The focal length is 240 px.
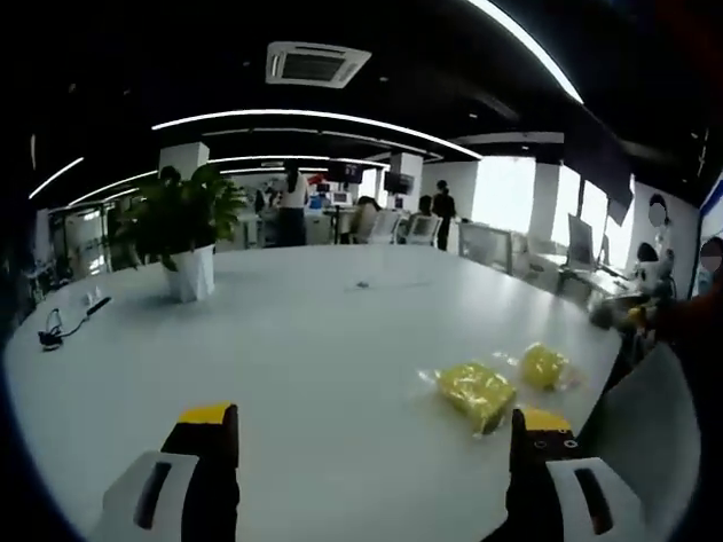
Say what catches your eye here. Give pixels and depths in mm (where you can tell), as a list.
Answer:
- rounder block (545, 366): 274 mm
- squarer block (477, 390): 236 mm
- cable (50, 338)
- potted plant (185, 232): 440 mm

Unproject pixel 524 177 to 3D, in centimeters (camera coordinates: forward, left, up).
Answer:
(330.8, -278.8, 171.8)

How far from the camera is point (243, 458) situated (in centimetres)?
16.1

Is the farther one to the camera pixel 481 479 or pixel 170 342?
pixel 170 342

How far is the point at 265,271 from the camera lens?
0.653 m

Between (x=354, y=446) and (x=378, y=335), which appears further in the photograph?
(x=378, y=335)

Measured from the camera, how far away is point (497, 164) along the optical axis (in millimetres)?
3769

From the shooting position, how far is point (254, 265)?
690 mm

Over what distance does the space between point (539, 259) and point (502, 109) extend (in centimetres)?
219.4

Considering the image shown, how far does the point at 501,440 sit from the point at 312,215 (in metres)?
3.122

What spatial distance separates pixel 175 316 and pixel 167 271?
156mm

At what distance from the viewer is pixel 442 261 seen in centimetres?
92.0

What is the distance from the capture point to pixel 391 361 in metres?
0.338

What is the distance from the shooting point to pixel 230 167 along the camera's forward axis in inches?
195.74

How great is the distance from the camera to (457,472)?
16.2 cm

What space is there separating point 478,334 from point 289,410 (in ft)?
1.200

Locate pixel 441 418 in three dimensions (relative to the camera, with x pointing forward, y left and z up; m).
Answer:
(0.234, -0.093, -0.172)

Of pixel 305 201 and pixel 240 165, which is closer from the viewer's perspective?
pixel 305 201
